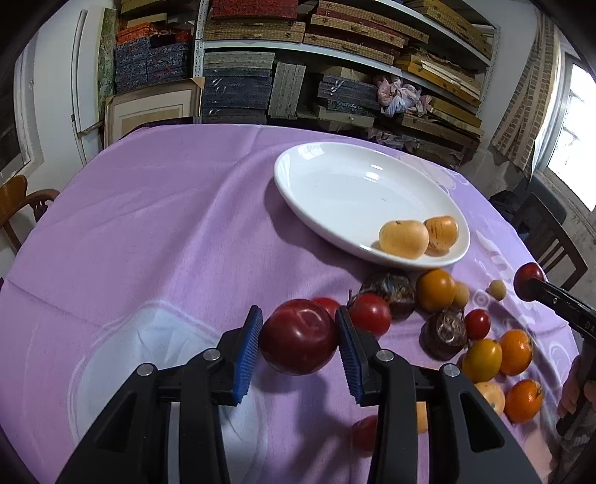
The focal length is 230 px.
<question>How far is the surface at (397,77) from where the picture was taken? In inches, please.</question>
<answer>39.2 inches</answer>
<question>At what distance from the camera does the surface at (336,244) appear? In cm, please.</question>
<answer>18.9 centimeters</answer>
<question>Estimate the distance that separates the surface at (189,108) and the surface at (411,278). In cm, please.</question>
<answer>129.1 centimeters</answer>
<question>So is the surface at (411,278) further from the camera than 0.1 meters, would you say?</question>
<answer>yes</answer>
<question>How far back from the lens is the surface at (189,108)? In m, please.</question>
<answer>0.941 meters</answer>
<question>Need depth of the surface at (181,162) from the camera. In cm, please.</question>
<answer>30.5 centimeters</answer>
